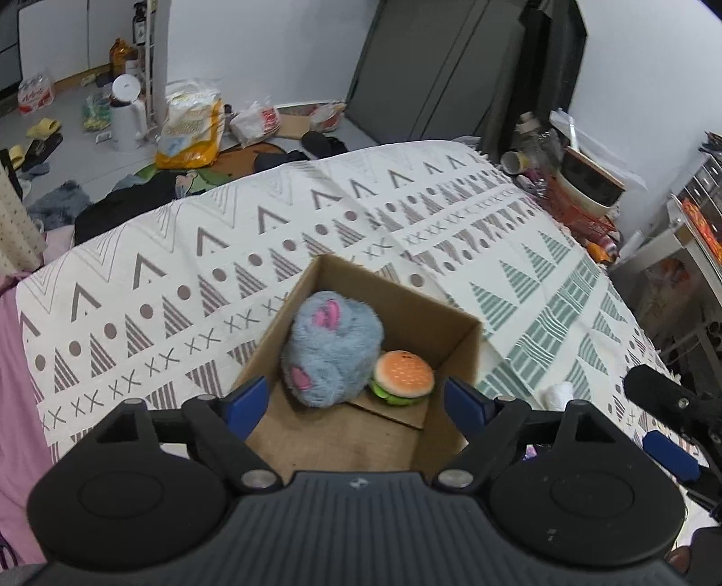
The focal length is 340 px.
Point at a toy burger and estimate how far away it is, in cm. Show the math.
Location: (402, 376)
Edges: (374, 369), (432, 390)
Span in the image = sqrt((432 - 374)**2 + (390 - 369)**2) = 62 px
Actual span ~ 5.5 cm
Depth = focal length * actual span / span in the image = 340 * 5.5 / 62 = 30.2 cm
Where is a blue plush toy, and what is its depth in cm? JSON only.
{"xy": [331, 354], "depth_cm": 25.0}
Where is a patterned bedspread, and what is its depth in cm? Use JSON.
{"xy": [180, 270], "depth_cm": 32.4}
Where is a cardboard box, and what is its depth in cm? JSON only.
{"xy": [455, 346], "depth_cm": 29.5}
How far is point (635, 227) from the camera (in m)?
0.773
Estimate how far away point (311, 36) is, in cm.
105.4
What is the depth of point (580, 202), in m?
0.548
